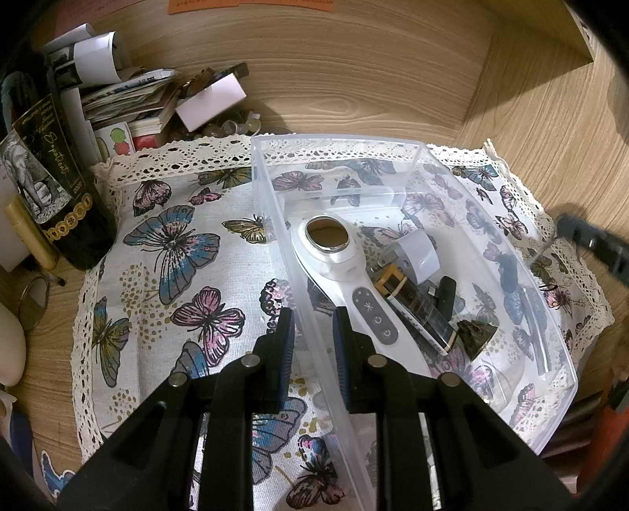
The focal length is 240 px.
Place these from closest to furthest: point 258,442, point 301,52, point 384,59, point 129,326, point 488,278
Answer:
point 258,442, point 129,326, point 488,278, point 301,52, point 384,59

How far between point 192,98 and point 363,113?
0.858ft

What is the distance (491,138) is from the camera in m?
0.327

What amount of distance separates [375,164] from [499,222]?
23.1 centimetres

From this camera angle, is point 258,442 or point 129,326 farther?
point 129,326

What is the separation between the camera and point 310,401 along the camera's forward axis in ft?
0.421

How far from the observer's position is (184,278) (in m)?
0.162

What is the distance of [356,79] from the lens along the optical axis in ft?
0.932

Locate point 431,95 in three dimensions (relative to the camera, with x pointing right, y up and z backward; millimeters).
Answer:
(208, 285, -325)

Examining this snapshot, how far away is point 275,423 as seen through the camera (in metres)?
0.114

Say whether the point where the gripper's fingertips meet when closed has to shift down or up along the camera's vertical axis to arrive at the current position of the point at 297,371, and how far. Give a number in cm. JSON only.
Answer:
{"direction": "down", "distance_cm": 3.8}

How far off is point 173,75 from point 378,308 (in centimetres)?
25.7

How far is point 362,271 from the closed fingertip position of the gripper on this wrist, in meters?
0.048

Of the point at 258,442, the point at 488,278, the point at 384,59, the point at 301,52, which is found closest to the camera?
the point at 258,442

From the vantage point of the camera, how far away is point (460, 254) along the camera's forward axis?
0.222 m

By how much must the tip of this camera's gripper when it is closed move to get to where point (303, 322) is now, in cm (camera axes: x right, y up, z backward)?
(-0.4, 0.9, 4.0)

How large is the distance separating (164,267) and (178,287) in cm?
2.4

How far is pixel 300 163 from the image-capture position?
184mm

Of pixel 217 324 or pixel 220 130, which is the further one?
pixel 220 130

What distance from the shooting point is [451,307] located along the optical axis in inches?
6.76

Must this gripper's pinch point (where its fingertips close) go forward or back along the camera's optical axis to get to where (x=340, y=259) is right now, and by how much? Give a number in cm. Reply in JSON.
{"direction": "forward", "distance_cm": 2.0}

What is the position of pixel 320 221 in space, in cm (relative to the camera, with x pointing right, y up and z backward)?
(0.4, 2.3, -16.5)

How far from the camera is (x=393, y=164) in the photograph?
209mm

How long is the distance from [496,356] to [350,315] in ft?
0.476

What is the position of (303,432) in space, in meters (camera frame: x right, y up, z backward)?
(-0.007, -0.104, -0.115)
